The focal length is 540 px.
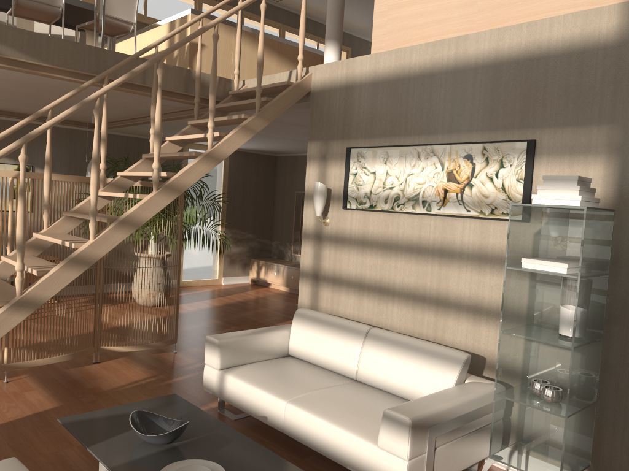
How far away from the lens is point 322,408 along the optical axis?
10.0 ft

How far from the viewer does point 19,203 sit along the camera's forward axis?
3200 millimetres

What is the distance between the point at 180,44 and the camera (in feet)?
12.5

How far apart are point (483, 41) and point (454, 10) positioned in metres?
0.52

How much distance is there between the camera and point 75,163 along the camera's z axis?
7.76 metres

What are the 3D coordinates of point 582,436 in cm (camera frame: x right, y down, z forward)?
(129, 97, 261)

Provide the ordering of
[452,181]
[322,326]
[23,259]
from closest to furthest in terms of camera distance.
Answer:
[23,259], [452,181], [322,326]

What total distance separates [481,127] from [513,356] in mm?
1473

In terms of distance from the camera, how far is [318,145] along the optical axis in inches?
180

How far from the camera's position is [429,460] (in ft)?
8.61

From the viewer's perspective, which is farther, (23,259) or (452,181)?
(452,181)

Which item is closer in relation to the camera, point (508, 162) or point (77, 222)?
point (508, 162)

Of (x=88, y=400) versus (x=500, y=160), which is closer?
(x=500, y=160)

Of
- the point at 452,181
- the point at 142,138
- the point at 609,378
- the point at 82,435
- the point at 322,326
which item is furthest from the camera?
the point at 142,138

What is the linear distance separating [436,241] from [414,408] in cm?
138

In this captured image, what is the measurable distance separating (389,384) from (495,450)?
0.77 m

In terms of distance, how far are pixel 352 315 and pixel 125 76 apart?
2.38 metres

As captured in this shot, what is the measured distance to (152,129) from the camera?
470 centimetres

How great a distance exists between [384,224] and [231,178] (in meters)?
5.95

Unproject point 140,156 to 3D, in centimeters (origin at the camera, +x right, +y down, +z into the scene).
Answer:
(-269, -123, 841)

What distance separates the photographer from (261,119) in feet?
14.2

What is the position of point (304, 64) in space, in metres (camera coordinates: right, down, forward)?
(-0.14, -2.30, 7.29)

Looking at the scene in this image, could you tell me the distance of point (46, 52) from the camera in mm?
4191
